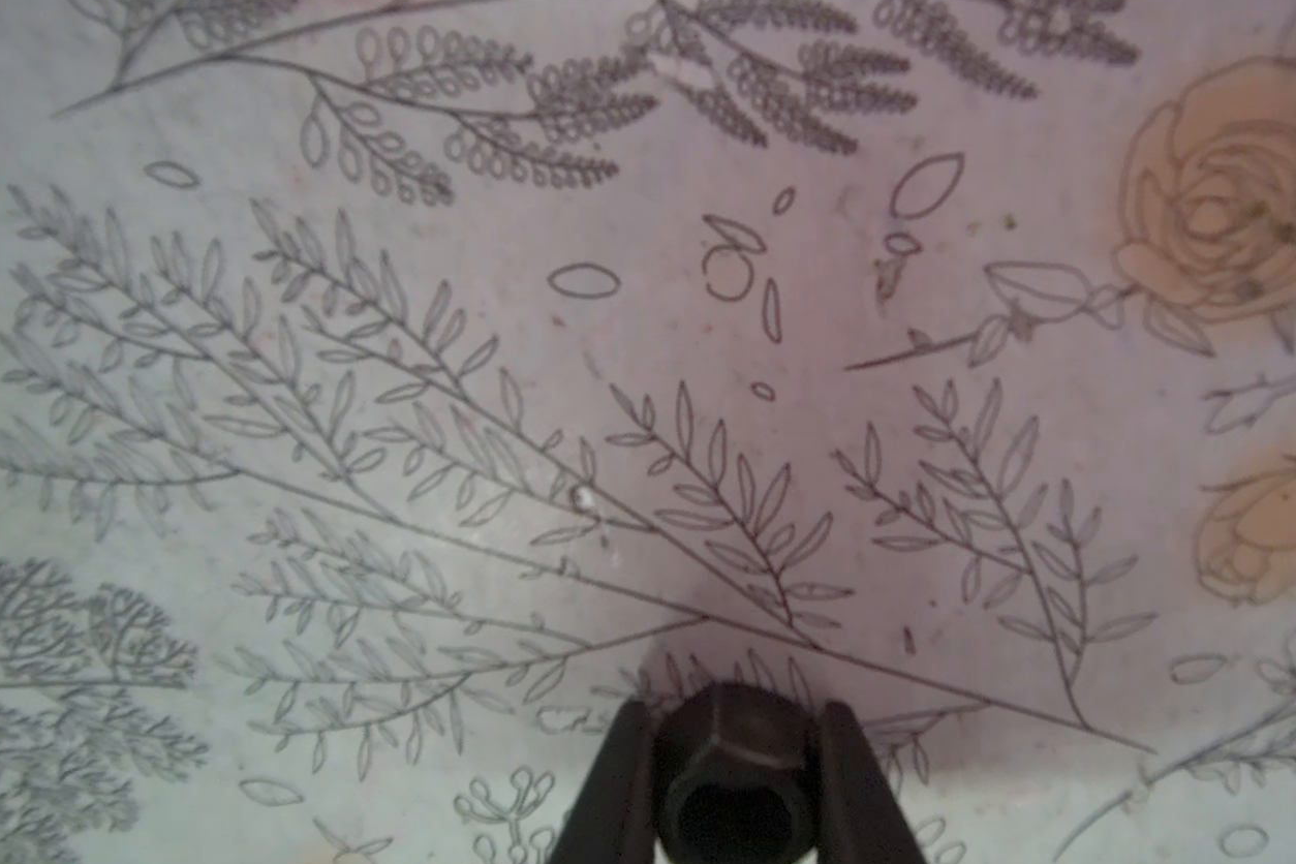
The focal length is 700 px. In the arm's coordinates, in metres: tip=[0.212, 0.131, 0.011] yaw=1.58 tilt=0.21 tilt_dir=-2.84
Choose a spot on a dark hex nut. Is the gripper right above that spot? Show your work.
Dark hex nut: at (733, 746)
Going straight down, the gripper lands at: (731, 747)
Error right in the picture ≈ 0.001 m
Error up in the picture ≈ 0.005 m
Picture right, in the arm's axes = (cos(yaw), sin(yaw)) = (cos(1.58), sin(1.58)) = (-0.009, 1.000)
Picture up, in the arm's axes = (-sin(yaw), cos(yaw)) = (-1.000, -0.009)
Move = error right * picture right + error up * picture up = 0.001 * (-0.009, 1.000) + 0.005 * (-1.000, -0.009) = (-0.005, 0.001) m
Target = tip + move = (0.212, 0.131) + (-0.005, 0.001) = (0.207, 0.132) m
Distance to move = sqrt((-0.005)^2 + 0.001^2) = 0.005 m
Lined up (within 0.02 m)? 0.005 < 0.02, so yes
